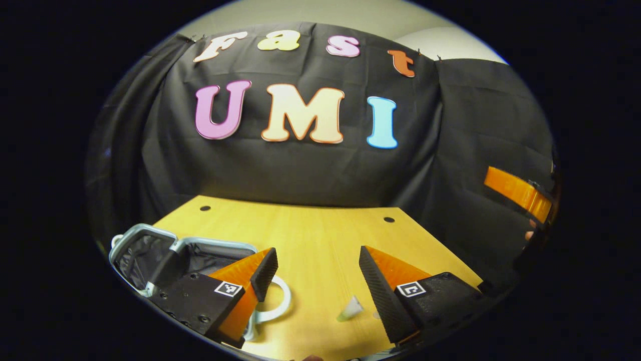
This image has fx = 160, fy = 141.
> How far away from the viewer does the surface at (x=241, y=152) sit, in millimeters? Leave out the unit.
639
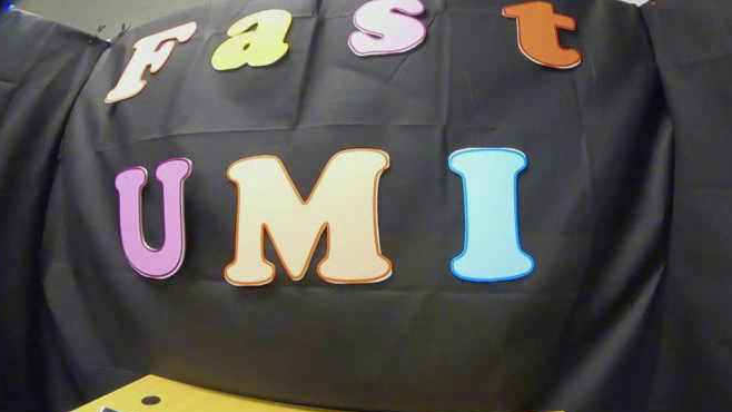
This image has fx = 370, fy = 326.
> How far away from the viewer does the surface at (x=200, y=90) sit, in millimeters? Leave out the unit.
817
